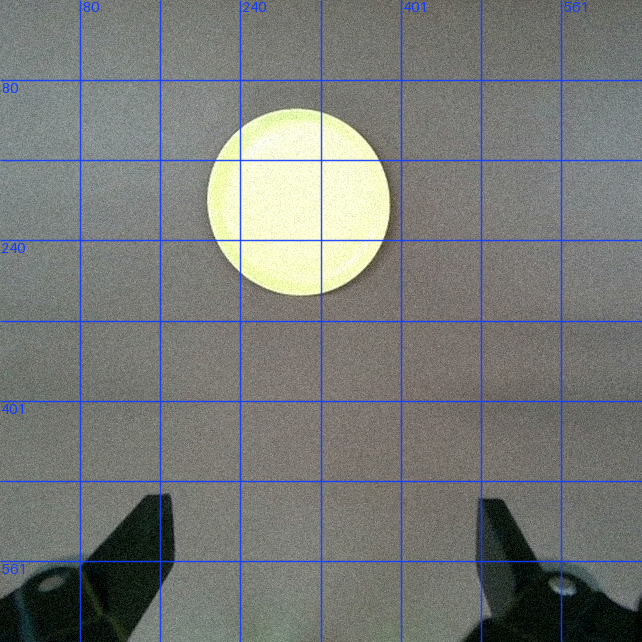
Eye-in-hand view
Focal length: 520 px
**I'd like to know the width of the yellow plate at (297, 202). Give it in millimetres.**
187 millimeters.

